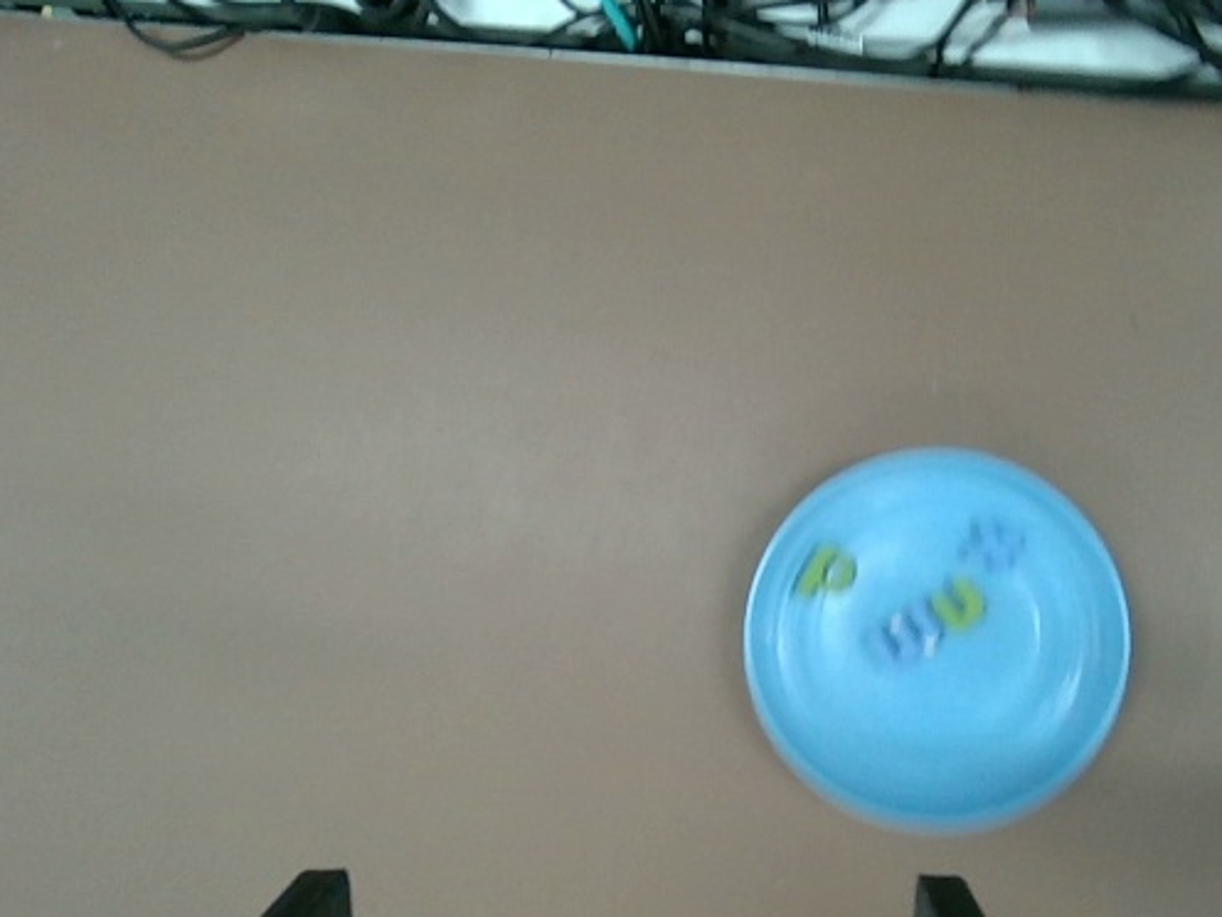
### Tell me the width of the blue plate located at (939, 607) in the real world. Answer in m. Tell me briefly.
About 0.201 m, judging by the image.

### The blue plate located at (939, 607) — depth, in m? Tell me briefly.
About 0.525 m.

